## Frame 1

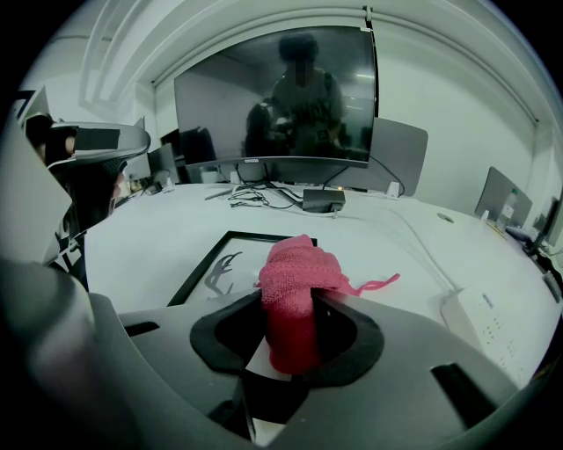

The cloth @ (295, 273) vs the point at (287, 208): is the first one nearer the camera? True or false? true
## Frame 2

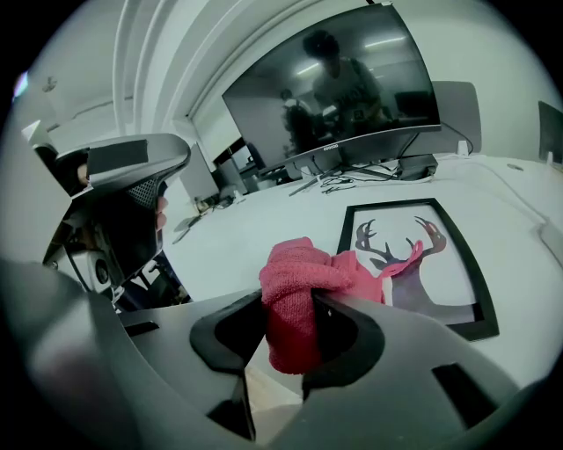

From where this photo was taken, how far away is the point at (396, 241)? approx. 12.9cm
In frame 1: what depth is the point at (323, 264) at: approx. 10.0cm
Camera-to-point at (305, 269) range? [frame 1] approx. 9.5cm
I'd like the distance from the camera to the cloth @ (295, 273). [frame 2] approx. 9.3cm
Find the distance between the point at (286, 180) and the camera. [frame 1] approx. 47.0cm
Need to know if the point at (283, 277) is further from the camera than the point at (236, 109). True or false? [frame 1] false
